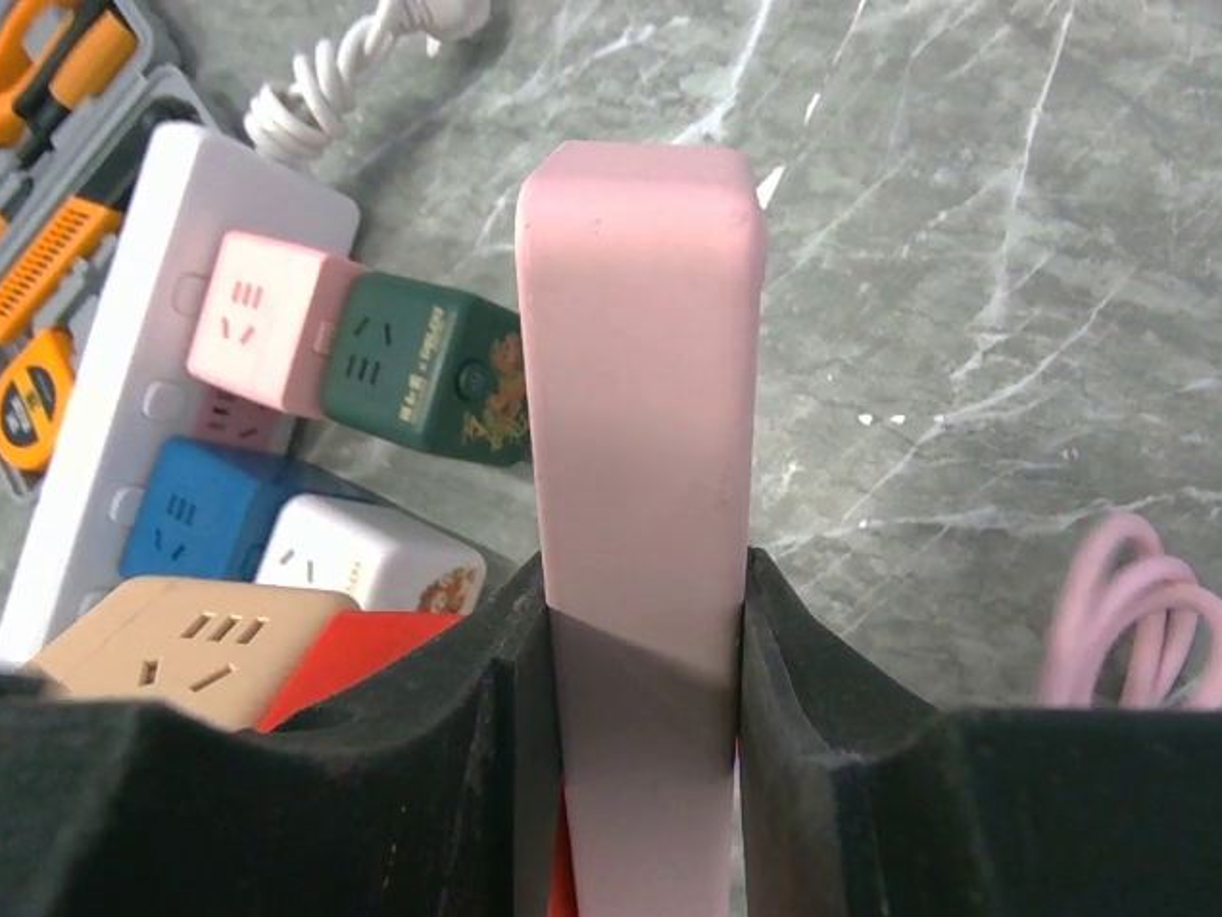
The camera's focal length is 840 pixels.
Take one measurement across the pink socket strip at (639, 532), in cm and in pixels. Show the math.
True size ≈ 2.7 cm
Edges: (538, 529), (747, 537)
Size in the image = √((747 − 538)² + (537 − 529)²) = 209 px
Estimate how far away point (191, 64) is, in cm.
42.5
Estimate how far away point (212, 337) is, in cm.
31.1
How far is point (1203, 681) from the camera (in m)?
0.241
